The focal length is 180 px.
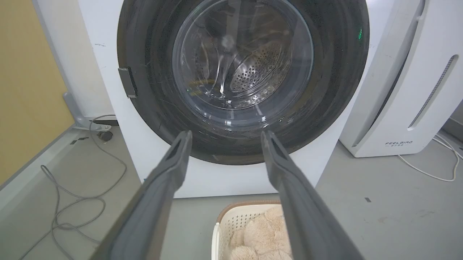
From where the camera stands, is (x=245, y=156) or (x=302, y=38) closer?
(x=302, y=38)

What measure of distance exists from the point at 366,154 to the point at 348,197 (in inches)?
11.22

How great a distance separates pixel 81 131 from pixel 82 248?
27.93 inches

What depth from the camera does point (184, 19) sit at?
34.0 centimetres

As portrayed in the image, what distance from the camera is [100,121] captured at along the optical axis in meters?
1.01

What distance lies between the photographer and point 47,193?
0.68 meters

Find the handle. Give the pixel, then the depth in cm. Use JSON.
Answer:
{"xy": [127, 83], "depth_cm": 35.1}

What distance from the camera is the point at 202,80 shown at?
0.44 meters

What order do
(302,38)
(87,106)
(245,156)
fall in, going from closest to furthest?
(302,38) < (245,156) < (87,106)

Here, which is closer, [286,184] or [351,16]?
[286,184]

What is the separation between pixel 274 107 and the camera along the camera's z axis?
478mm

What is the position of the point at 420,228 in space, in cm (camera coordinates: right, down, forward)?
(67.2, 36.1, 56.5)

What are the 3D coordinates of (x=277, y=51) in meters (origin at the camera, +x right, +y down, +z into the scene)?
(0.115, -0.175, 0.417)

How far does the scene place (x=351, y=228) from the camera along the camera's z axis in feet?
1.89

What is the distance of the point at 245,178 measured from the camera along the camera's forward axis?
592 mm

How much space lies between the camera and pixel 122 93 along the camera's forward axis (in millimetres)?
401

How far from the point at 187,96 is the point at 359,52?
379 mm

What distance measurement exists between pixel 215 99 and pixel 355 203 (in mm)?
661
